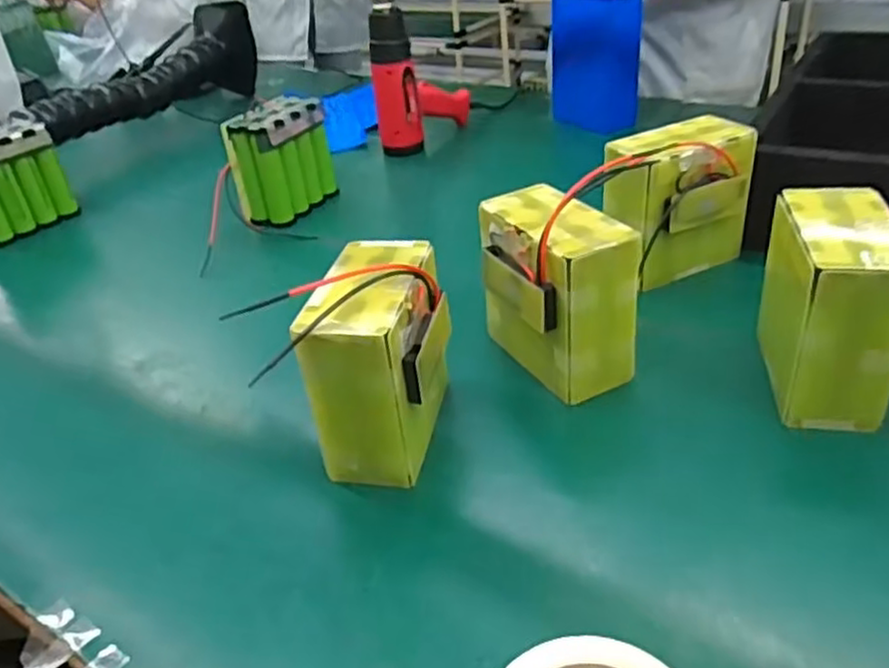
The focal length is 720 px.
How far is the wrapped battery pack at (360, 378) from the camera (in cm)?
58.2
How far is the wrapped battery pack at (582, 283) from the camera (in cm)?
64.9
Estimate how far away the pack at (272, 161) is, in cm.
104.0
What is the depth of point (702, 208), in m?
0.741
